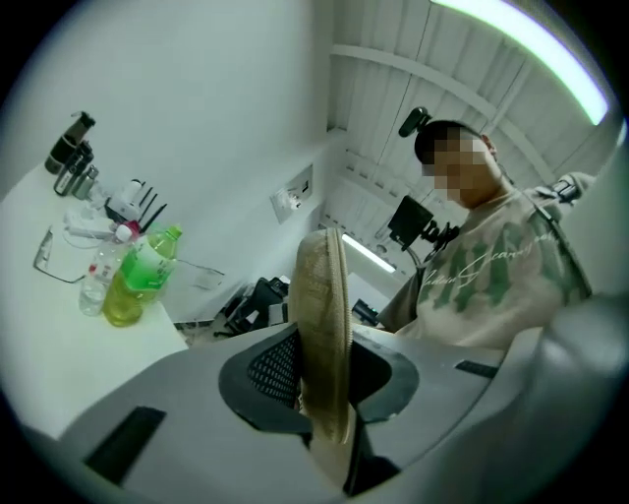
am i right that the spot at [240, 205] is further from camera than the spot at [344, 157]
No
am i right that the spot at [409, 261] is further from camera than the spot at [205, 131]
Yes
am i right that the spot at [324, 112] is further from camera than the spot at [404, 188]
No
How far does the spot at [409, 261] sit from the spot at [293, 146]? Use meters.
2.82
